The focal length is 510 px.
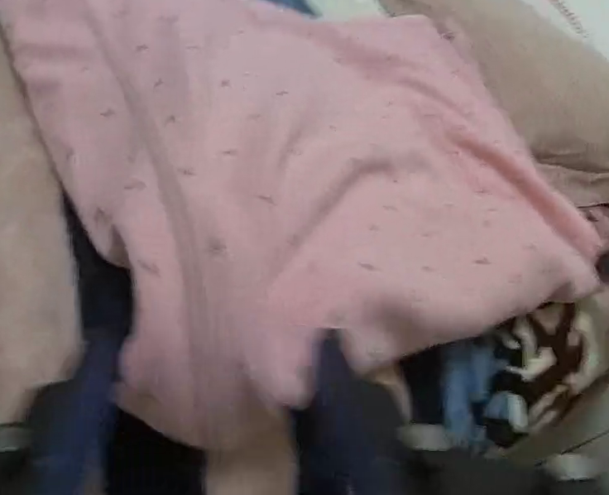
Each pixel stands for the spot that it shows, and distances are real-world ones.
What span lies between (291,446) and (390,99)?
8.39 inches

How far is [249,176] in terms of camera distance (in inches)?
7.32

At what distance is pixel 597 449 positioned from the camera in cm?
50.0

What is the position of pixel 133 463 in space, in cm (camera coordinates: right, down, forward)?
(-4.7, 6.4, 13.2)

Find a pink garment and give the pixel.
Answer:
[259,165]

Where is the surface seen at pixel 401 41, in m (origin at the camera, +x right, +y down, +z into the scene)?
(0.082, -0.159, 0.374)

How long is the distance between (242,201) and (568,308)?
26.3 cm

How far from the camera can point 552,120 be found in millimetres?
393

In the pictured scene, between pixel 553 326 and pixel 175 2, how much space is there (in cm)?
30.0

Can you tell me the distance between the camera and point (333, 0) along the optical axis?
47.5cm

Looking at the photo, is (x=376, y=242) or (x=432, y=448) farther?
(x=376, y=242)

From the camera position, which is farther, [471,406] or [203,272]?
[471,406]

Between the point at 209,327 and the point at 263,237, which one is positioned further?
the point at 263,237

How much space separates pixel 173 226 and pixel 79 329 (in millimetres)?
44

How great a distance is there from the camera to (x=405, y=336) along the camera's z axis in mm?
182

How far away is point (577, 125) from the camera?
0.409m

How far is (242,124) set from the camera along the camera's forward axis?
0.668 feet

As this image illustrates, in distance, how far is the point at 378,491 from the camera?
0.244 ft
